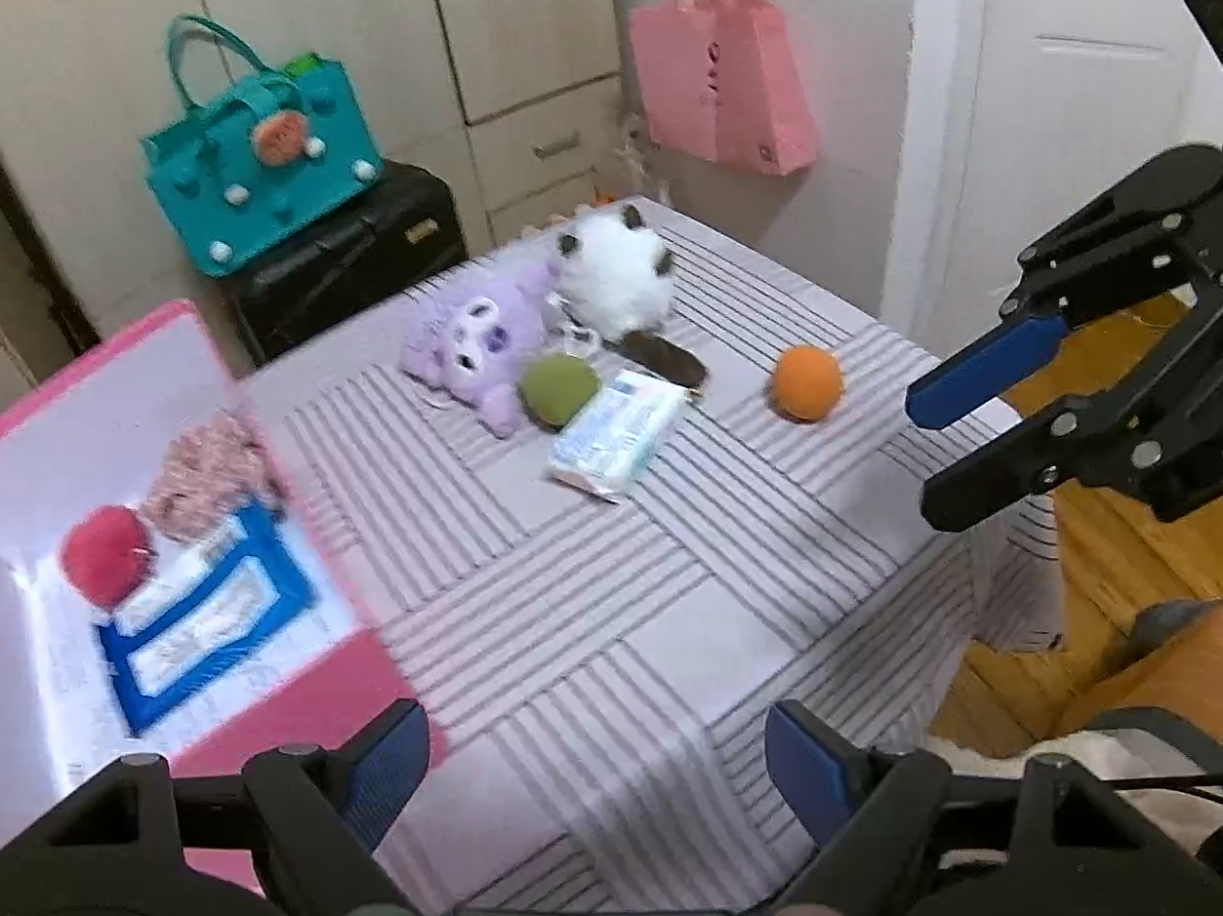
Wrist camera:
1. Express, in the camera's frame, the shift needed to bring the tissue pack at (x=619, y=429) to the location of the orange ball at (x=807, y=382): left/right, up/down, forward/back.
right 4.1 in; up 1.1 in; forward 0.0 in
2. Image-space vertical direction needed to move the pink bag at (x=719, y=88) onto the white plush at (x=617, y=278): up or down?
down
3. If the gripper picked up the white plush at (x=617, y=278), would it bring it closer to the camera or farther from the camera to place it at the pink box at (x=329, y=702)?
closer
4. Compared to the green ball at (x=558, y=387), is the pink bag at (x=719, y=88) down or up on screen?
up
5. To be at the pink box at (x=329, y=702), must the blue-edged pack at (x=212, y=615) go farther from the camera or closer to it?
closer
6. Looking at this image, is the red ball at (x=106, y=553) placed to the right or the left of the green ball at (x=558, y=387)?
left
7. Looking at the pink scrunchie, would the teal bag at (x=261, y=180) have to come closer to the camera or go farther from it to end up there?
closer
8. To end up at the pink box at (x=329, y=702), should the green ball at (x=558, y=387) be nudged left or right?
left
